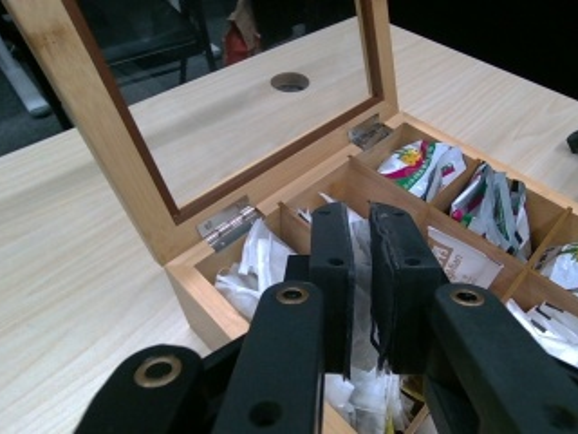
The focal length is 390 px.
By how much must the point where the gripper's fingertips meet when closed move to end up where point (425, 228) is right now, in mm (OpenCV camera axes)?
(70, 0, 141)

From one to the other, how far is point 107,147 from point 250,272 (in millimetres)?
97

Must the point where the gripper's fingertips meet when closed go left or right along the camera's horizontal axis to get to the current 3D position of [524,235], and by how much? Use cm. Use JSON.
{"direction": "right", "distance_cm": 13.9}

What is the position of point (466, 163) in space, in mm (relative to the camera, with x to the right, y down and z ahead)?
(139, -42, 294)

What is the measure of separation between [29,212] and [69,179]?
0.150 feet

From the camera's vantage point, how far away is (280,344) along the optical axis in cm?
6.0

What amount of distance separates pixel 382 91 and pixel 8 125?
68.29 inches

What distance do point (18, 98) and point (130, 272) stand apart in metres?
1.769

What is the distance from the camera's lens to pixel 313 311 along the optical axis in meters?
0.068

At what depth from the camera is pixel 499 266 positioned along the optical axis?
22.6cm

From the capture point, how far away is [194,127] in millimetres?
228

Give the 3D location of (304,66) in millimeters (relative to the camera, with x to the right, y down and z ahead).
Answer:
(11, -104, 269)

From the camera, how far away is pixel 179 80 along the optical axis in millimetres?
215

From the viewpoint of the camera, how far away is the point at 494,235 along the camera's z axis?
0.771 ft

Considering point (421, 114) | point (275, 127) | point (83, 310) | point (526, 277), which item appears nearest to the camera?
point (526, 277)

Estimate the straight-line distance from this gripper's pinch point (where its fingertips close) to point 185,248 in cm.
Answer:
14.9

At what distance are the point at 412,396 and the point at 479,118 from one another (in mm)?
364

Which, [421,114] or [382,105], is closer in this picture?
[382,105]

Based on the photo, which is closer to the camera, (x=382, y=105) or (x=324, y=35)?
(x=324, y=35)

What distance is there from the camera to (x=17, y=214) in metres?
0.364

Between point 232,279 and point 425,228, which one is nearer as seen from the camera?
point 232,279

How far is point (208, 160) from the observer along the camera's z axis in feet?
0.782

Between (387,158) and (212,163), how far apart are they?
149 millimetres

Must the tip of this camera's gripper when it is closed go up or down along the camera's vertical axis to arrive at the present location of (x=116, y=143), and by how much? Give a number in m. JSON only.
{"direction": "up", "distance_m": 0.043}

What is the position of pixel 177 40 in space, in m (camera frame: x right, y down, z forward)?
(-0.057, -0.092, 0.210)

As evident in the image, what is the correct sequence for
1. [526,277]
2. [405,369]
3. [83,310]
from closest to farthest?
[405,369] < [526,277] < [83,310]

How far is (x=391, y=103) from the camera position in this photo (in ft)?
1.054
